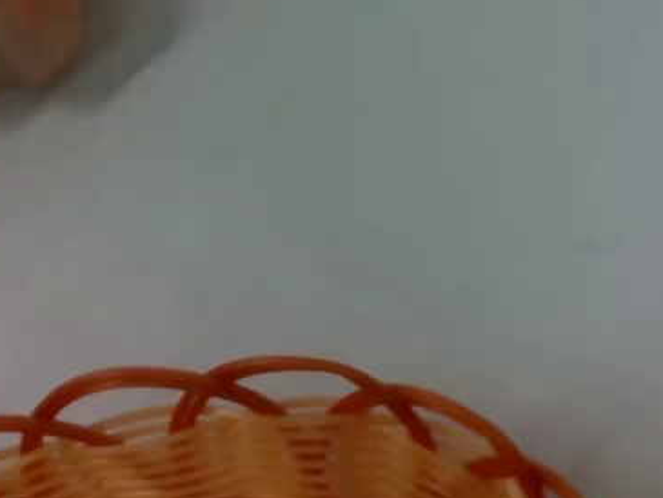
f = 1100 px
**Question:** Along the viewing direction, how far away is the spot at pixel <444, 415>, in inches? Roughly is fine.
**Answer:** 9 inches.

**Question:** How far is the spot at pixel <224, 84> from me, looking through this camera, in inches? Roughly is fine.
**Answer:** 10 inches.

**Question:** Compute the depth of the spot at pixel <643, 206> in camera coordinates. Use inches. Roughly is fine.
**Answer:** 9 inches.

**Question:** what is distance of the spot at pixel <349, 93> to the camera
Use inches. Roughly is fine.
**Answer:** 10 inches.

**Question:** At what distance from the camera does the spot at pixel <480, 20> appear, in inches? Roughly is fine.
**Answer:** 10 inches.

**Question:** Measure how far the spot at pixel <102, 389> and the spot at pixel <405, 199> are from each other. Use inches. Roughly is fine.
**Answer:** 3 inches.

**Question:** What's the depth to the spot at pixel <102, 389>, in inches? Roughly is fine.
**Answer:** 10 inches.

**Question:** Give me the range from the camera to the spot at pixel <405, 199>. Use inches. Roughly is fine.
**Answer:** 10 inches.

